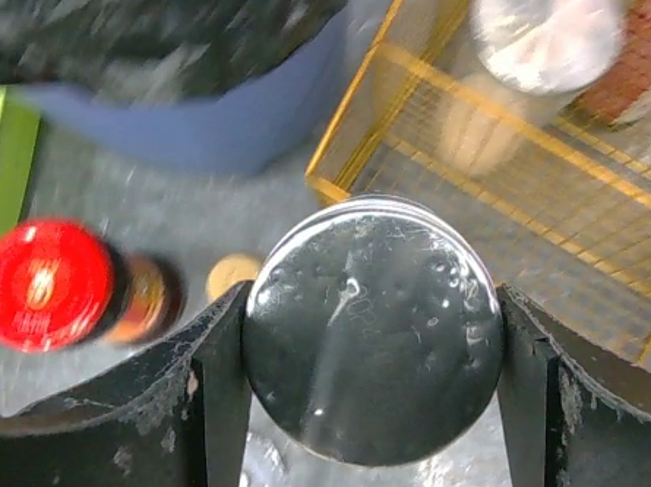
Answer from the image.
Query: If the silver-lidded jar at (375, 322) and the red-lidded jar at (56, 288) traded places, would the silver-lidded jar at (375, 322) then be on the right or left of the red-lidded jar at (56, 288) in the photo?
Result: left
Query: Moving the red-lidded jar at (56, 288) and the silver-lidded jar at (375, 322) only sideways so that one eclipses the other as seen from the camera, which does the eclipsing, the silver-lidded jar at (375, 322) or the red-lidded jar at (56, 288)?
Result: the silver-lidded jar
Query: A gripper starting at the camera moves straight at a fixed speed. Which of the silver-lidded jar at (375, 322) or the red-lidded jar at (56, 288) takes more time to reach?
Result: the red-lidded jar
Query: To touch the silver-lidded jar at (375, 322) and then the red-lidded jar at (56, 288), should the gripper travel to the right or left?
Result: left
